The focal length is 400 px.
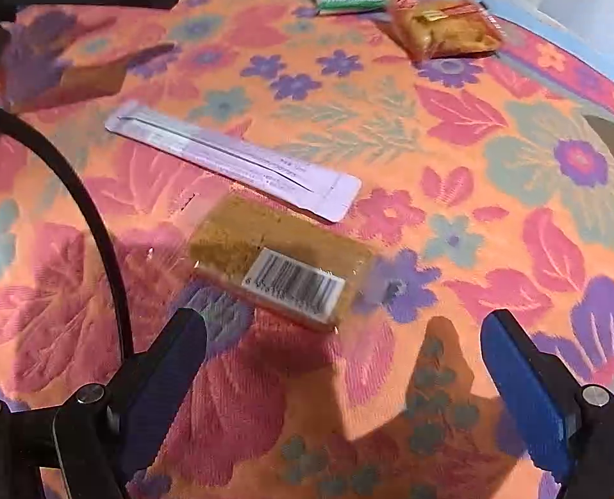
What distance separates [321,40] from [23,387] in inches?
10.47

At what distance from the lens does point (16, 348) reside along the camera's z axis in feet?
0.40

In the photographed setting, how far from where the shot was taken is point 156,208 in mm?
162

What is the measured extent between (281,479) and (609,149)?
26.1 centimetres

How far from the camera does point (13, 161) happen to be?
0.17 metres

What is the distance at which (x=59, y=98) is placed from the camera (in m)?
0.21

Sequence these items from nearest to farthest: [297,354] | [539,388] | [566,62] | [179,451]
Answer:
[539,388], [179,451], [297,354], [566,62]

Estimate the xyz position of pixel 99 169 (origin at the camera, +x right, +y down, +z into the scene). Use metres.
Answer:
(-0.104, -0.037, 0.174)

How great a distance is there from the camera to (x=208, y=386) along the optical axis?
12.4 cm

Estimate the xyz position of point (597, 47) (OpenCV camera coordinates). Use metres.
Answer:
(0.328, -0.221, 0.311)

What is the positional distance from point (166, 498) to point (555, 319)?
157mm

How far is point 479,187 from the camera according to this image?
0.577 ft

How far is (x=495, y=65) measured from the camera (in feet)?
0.78

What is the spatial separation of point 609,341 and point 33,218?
262 millimetres

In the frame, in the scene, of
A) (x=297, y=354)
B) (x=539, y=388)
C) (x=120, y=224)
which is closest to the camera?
(x=539, y=388)

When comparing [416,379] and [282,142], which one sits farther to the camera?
[282,142]

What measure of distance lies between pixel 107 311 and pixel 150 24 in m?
0.24

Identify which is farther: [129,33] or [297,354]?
[129,33]

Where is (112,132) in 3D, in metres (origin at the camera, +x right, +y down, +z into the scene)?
(-0.107, -0.060, 0.188)

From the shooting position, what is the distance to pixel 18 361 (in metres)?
0.12

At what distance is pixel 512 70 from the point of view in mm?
234

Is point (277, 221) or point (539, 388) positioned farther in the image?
point (277, 221)

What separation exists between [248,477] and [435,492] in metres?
0.06
